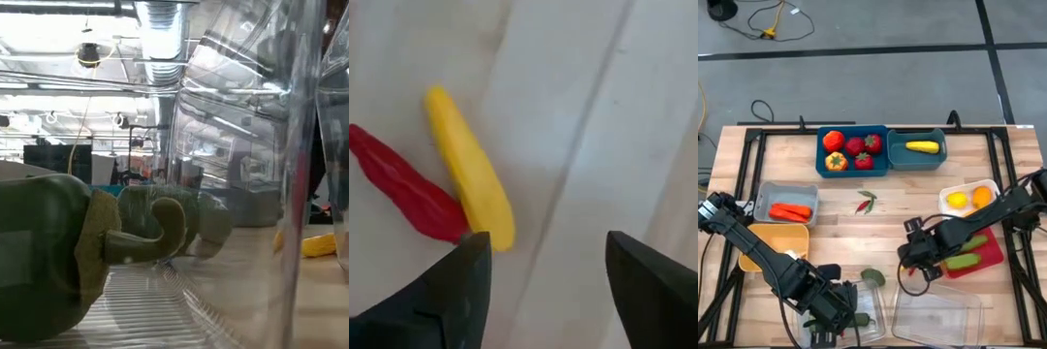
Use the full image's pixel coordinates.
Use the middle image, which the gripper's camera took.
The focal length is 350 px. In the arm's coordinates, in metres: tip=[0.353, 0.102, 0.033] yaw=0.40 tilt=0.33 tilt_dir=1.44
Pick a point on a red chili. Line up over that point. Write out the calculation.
Red chili: at (401, 193)
Spot straight below the gripper: (528, 229)
Offset right in the picture ≈ -0.049 m
Offset up in the picture ≈ 0.016 m
Picture right, in the arm's axes = (cos(yaw), sin(yaw)) = (cos(0.40), sin(0.40)) = (0.921, 0.389)
Picture up, in the arm's axes = (-sin(yaw), cos(yaw)) = (-0.389, 0.921)
Move = offset right · picture right + offset up · picture up = -0.049 · (0.921, 0.389) + 0.016 · (-0.389, 0.921) = (-0.051, -0.004) m
New position = tip + move = (0.353, 0.102) + (-0.051, -0.004) = (0.302, 0.098) m
Length of the move = √((-0.051)² + (-0.004)²) = 0.051 m
Lined up before the move (within 0.02 m)? 0.051 ≥ 0.02, so no
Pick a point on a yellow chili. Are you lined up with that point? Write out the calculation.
Yellow chili: at (469, 170)
Spot straight below the gripper: (528, 229)
Offset right in the picture ≈ -0.024 m
Offset up in the picture ≈ 0.024 m
Picture right, in the arm's axes = (cos(yaw), sin(yaw)) = (cos(0.40), sin(0.40)) = (0.921, 0.389)
Picture up, in the arm's axes = (-sin(yaw), cos(yaw)) = (-0.389, 0.921)
Move = offset right · picture right + offset up · picture up = -0.024 · (0.921, 0.389) + 0.024 · (-0.389, 0.921) = (-0.031, 0.013) m
New position = tip + move = (0.353, 0.102) + (-0.031, 0.013) = (0.322, 0.115) m
Length of the move = √((-0.031)² + 0.013²) = 0.034 m
Lined up (within 0.02 m)? 0.034 ≥ 0.02, so no
